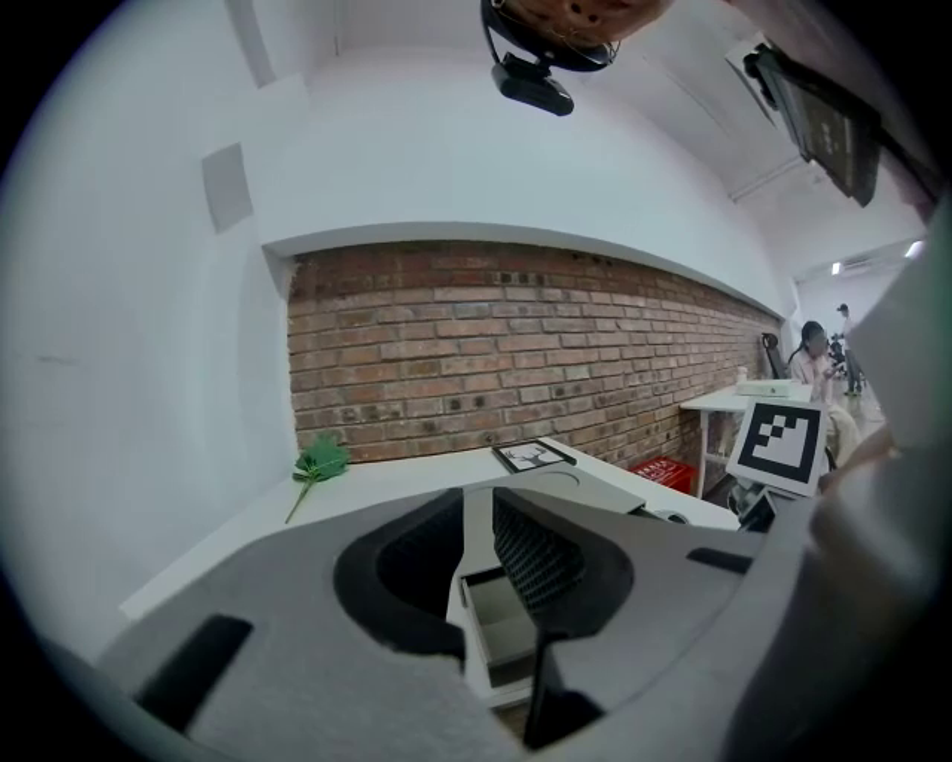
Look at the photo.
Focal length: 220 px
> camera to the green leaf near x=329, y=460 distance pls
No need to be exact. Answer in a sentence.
The z-distance from the camera to the green leaf near x=329, y=460 is 492 millimeters.
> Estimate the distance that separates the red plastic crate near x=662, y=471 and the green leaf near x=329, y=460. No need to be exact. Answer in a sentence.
The actual distance between the red plastic crate near x=662, y=471 and the green leaf near x=329, y=460 is close to 1147 millimeters.
